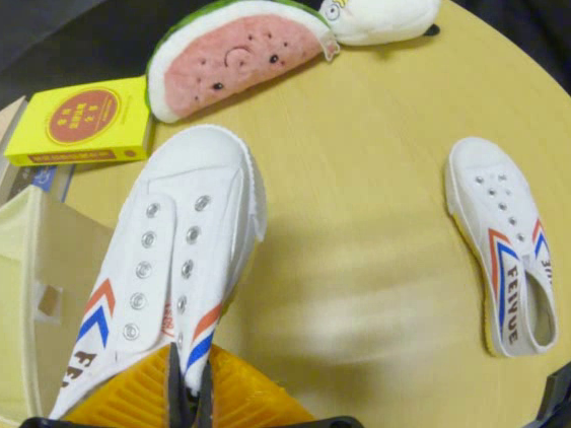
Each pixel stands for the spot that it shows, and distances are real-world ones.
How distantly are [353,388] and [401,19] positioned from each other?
0.502m

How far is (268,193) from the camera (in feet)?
1.224

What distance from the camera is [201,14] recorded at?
0.353m

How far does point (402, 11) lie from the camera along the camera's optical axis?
0.354m

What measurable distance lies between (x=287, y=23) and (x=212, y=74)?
0.443 ft

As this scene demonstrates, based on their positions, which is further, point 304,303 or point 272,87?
point 272,87

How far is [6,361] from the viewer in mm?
245

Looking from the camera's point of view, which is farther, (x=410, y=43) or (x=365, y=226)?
(x=410, y=43)

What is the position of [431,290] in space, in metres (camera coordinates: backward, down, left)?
(-0.273, 0.079, -0.139)

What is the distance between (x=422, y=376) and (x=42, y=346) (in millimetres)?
313

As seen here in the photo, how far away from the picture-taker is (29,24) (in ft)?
1.360

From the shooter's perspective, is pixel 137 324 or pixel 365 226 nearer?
pixel 137 324

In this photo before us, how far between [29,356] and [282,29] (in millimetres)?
496

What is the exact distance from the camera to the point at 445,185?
317 mm

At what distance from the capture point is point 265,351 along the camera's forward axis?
0.916ft

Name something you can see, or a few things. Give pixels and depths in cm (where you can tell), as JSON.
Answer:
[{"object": "yellow wooden table", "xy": [372, 174], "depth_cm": 35.3}, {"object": "white plush toy", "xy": [382, 7], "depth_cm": 35.3}, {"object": "watermelon-slice plush", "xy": [240, 53], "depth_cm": 37.9}, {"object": "yellow box", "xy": [82, 124], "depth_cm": 42.2}, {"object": "white canvas shoe", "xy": [174, 245]}]

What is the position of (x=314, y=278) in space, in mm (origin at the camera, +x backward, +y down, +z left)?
(-309, 70, -30)

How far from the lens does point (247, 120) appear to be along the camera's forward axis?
43.6 cm
